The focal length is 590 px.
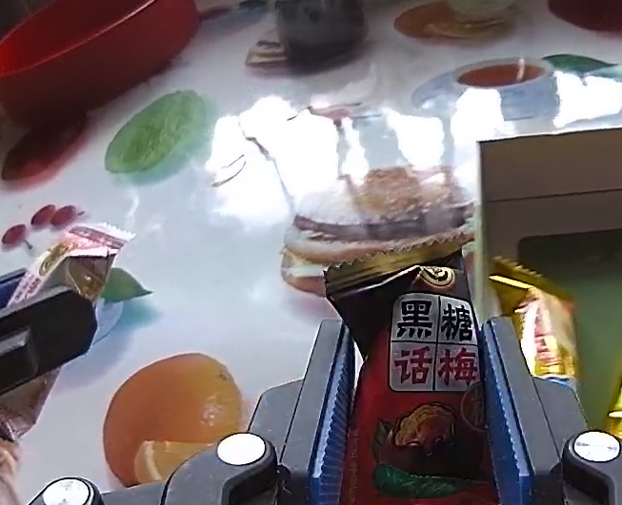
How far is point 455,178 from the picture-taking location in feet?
0.896

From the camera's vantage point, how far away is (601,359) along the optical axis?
7.28 inches

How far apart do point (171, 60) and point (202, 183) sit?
0.628ft

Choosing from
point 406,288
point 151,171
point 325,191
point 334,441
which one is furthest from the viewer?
point 151,171

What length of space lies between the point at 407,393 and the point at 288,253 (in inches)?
6.64

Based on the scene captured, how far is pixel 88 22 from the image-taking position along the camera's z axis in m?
0.570

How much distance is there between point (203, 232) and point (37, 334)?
168 mm

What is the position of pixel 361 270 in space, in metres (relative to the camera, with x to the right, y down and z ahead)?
(0.010, 0.004, 0.118)

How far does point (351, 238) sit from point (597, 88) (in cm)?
16.4

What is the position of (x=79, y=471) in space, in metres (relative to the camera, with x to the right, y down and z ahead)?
(-0.100, 0.093, 0.223)

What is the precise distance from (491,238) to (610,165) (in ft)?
0.195

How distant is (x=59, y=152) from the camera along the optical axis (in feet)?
1.358

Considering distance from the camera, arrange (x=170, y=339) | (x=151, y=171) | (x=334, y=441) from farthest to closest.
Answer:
(x=151, y=171), (x=170, y=339), (x=334, y=441)

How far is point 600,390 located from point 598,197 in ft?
0.300

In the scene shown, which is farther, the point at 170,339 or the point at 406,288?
the point at 170,339

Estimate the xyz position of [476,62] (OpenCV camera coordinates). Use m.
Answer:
(0.101, -0.117, 0.337)

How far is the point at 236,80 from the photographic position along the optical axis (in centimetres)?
40.7

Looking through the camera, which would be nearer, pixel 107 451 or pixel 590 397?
pixel 590 397

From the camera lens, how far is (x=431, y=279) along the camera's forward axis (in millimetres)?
115

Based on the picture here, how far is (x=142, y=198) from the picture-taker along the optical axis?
0.340 meters

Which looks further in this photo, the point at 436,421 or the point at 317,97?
the point at 317,97

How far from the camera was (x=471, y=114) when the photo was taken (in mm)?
304

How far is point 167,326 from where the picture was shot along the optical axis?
0.867ft
